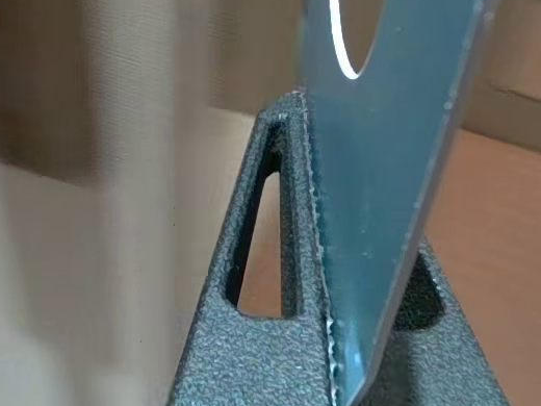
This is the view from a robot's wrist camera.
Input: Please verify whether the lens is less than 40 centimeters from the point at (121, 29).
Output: Yes
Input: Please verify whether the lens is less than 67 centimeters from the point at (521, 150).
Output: No
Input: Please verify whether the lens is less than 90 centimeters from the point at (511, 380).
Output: Yes
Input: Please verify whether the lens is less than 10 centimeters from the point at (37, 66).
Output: No
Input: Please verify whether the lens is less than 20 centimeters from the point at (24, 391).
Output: No
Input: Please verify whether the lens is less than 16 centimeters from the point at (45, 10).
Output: No
